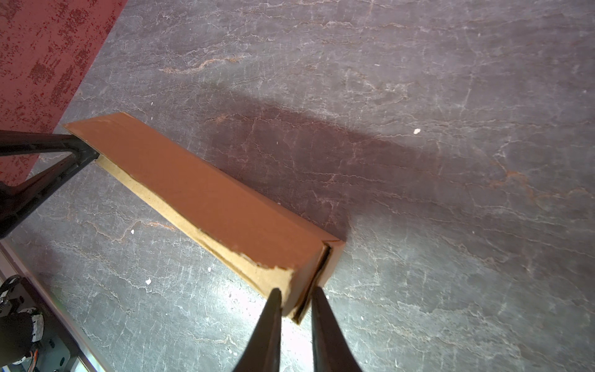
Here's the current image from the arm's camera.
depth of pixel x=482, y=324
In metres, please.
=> 0.189 m
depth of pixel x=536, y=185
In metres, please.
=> 0.199 m
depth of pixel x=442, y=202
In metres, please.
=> 0.218 m
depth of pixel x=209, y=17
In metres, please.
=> 0.386 m
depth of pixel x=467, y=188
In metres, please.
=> 0.215 m
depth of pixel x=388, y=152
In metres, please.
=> 0.244 m
